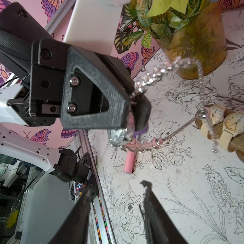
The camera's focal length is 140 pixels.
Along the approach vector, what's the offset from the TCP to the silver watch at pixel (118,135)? 0.8 centimeters.
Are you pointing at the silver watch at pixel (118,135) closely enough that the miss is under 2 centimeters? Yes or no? No.
